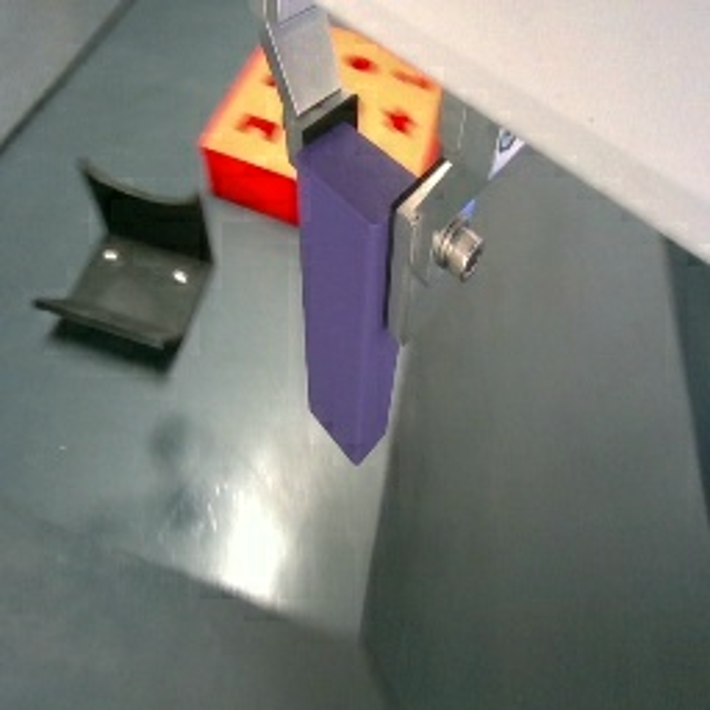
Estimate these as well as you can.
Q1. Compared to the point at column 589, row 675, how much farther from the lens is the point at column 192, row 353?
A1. about 20.4 cm

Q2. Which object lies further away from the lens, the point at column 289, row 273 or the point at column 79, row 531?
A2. the point at column 289, row 273

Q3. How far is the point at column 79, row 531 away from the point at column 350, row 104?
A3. about 32.8 cm

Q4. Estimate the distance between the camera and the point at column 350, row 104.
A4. about 13.1 cm

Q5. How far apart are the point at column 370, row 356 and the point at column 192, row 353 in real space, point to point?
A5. about 30.0 cm

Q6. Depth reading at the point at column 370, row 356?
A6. about 14.3 cm

